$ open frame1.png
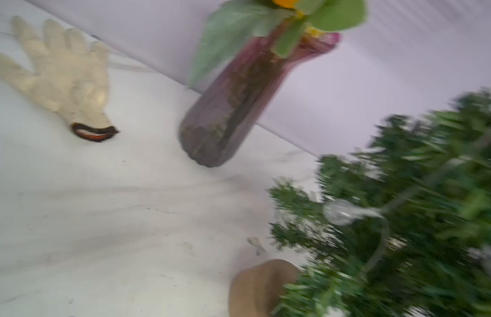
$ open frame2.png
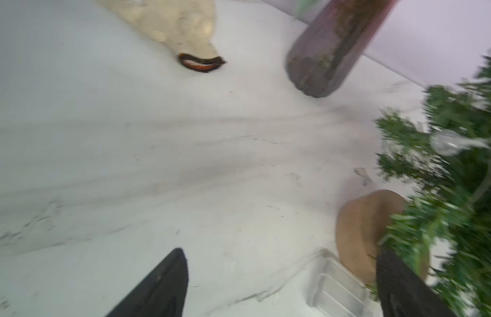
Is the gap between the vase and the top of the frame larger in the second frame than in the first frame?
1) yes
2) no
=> 2
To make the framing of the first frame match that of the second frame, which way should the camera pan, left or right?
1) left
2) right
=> 1
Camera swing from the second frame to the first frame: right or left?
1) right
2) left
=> 1
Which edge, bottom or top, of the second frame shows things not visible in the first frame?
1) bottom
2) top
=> 1
